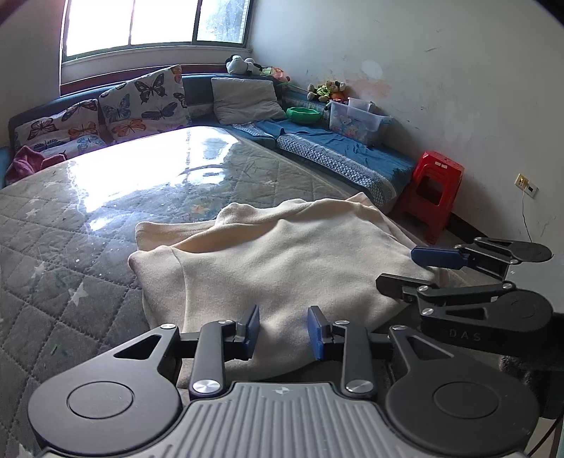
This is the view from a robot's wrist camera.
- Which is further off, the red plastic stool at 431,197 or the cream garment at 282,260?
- The red plastic stool.
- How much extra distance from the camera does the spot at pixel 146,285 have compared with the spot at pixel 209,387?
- 0.09 meters.
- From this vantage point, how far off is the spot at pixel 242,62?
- 1.83 meters.
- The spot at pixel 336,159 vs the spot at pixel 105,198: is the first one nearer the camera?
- No.
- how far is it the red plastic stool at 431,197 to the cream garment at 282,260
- 1.66 meters.
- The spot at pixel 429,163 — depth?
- 1.36 meters.
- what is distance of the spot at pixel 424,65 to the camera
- 1.32 meters.
